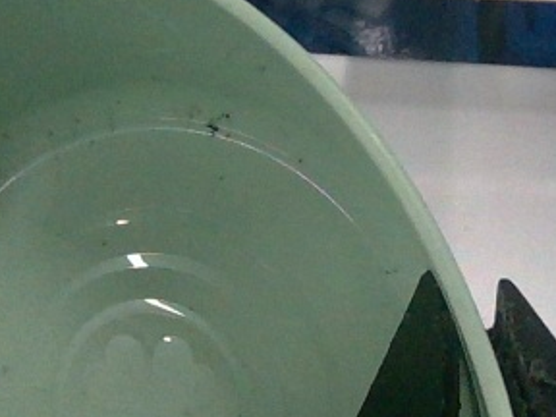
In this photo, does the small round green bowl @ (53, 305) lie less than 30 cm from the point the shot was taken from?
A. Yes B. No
A. Yes

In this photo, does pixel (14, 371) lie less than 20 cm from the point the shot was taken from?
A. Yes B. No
A. Yes

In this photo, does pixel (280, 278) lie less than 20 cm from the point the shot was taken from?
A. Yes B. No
A. Yes

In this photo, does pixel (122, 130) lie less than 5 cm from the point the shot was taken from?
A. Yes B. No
B. No

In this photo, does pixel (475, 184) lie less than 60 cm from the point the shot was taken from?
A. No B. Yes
B. Yes

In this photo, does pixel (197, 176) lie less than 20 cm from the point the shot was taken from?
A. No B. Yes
B. Yes

